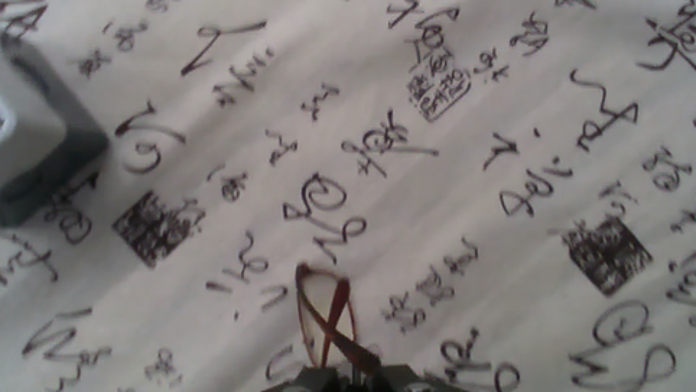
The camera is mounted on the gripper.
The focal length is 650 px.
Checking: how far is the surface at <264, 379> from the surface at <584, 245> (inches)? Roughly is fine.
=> Best guess: 7 in.
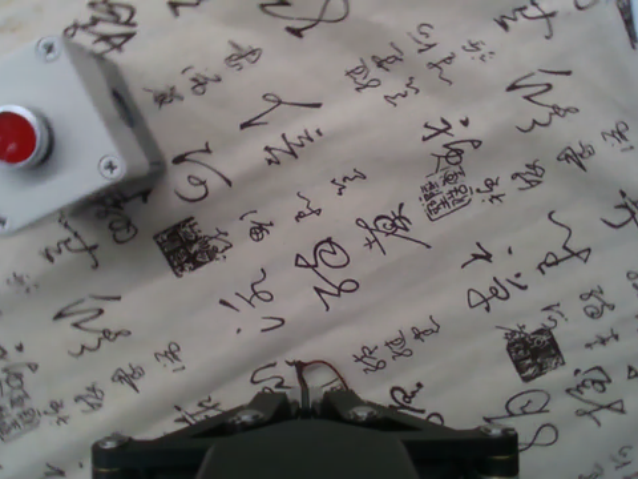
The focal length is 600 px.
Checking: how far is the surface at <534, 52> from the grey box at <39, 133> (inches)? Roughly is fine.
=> Best guess: 11 in.
